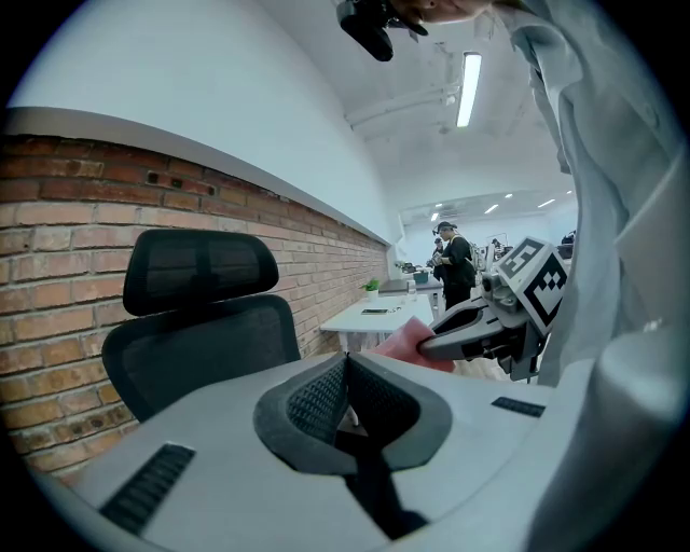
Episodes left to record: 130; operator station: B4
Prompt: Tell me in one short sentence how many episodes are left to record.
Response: There are 130 episodes left to record.

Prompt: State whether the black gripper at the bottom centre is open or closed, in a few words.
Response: Closed, tips together

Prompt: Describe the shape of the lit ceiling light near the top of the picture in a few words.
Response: A long, thin rectangle

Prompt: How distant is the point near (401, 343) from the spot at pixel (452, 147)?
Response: 352.4 cm

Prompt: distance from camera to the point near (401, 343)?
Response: 18.3 cm

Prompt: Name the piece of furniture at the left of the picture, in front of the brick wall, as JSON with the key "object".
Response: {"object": "black mesh office chair"}

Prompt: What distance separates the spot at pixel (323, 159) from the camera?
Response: 88.8 cm

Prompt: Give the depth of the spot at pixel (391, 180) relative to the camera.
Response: 269.0 cm

